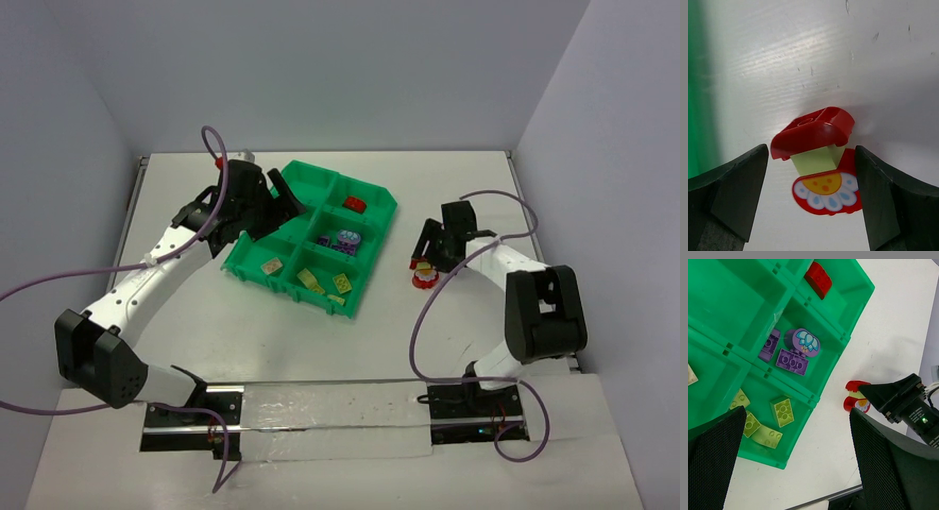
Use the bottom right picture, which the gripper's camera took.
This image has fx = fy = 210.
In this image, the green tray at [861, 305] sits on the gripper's right.
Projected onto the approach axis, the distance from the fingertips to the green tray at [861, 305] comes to 304 mm.
